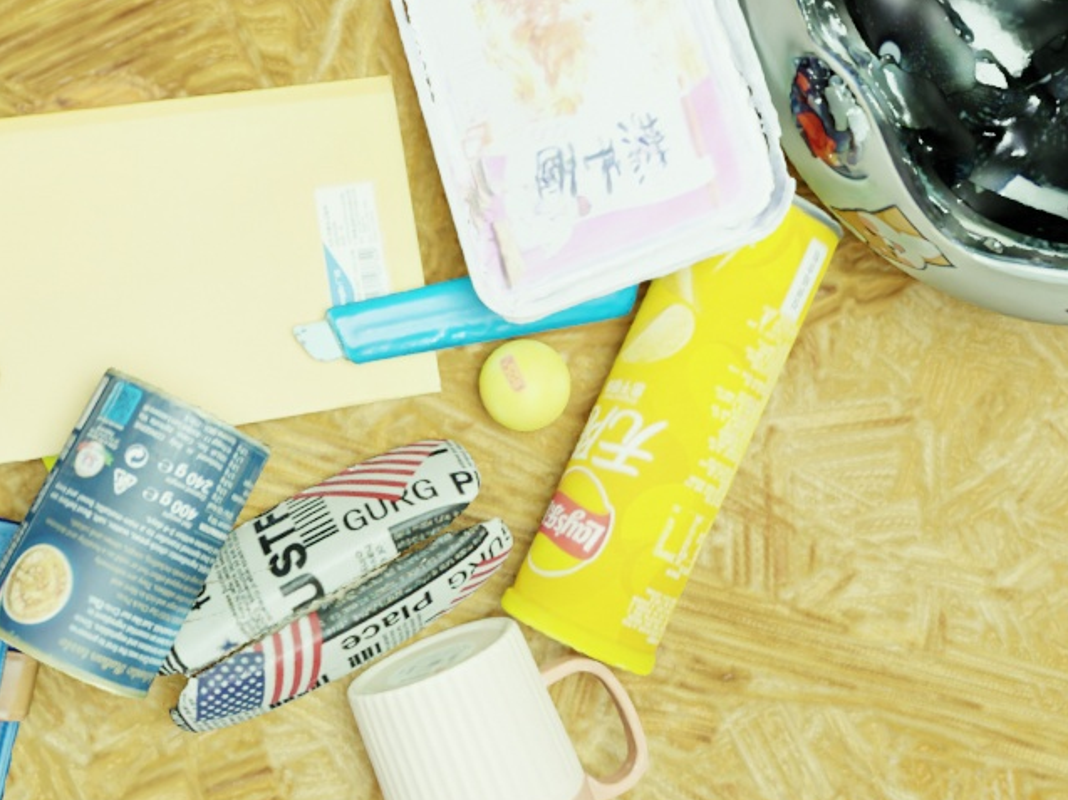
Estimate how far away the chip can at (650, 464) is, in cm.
67.1
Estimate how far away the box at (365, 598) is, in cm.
65.9
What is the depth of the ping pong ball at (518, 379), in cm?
67.7
